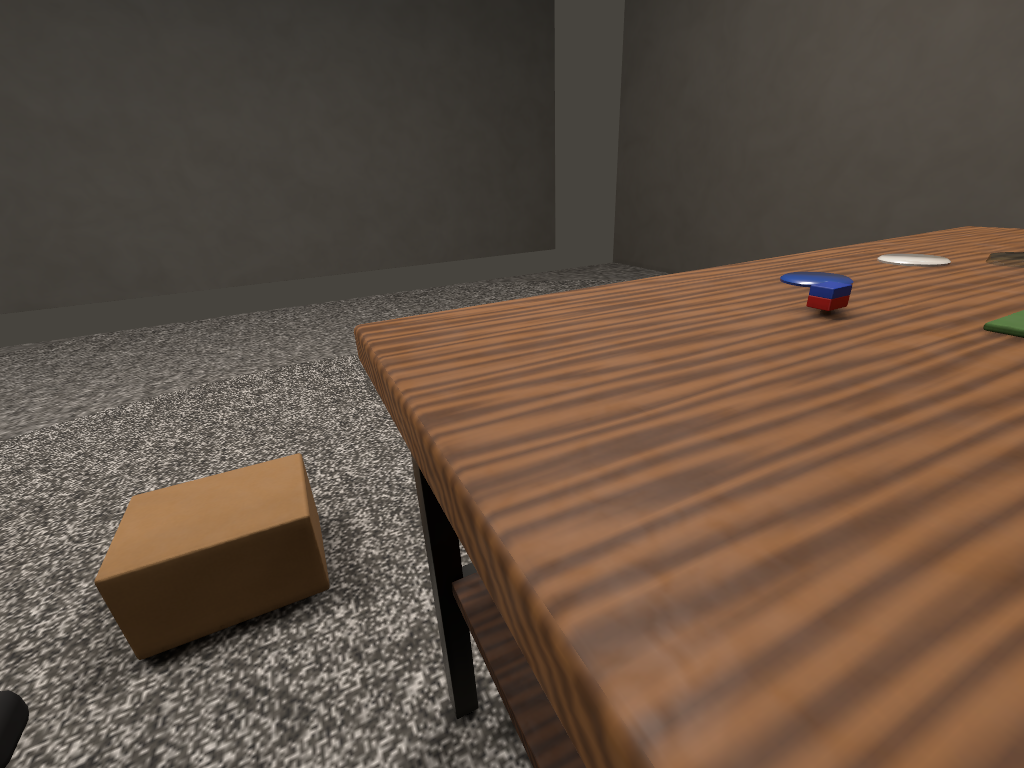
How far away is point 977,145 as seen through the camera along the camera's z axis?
276.1 cm

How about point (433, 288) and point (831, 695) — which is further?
point (433, 288)

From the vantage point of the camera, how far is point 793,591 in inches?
8.06

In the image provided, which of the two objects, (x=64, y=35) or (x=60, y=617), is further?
(x=64, y=35)

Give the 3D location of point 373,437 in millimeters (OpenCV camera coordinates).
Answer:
(-632, 244, 2061)

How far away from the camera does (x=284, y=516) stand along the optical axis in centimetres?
117.1

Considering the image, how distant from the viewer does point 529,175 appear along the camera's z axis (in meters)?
6.801

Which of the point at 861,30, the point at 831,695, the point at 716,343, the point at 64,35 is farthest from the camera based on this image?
the point at 64,35

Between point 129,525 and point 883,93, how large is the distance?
468.3 cm

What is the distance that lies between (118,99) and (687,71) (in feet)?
18.782

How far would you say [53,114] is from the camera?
174.44 inches

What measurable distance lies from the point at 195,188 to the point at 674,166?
17.450ft

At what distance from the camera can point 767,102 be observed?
381.4cm

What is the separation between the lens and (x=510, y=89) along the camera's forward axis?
625.3 centimetres

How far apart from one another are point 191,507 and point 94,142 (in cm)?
557.1

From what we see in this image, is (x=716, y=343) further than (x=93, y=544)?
No

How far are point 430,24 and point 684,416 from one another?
6.953 metres

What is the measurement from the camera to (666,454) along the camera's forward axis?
0.310 meters

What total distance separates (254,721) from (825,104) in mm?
4778

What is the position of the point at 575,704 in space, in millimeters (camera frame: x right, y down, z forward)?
(26, 131, 185)

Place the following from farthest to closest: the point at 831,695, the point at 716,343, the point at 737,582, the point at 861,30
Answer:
the point at 861,30 > the point at 716,343 > the point at 737,582 > the point at 831,695

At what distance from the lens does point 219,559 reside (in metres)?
1.107

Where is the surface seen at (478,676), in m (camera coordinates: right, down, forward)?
(-0.077, 0.673, 1.040)
